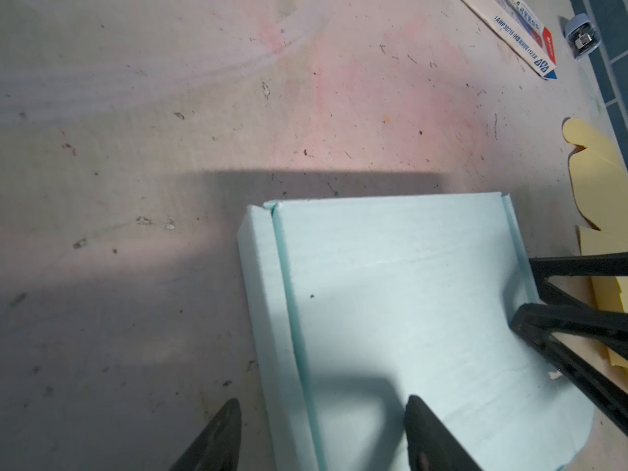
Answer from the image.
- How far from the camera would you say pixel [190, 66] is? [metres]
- Approx. 0.135 metres
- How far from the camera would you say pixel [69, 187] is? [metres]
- Approx. 0.102 metres
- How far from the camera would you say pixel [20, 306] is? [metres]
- Approx. 0.088 metres
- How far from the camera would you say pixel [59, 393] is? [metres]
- Approx. 0.085 metres
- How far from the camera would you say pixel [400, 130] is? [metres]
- Approx. 0.194 metres
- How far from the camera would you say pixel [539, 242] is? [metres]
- Approx. 0.250 metres
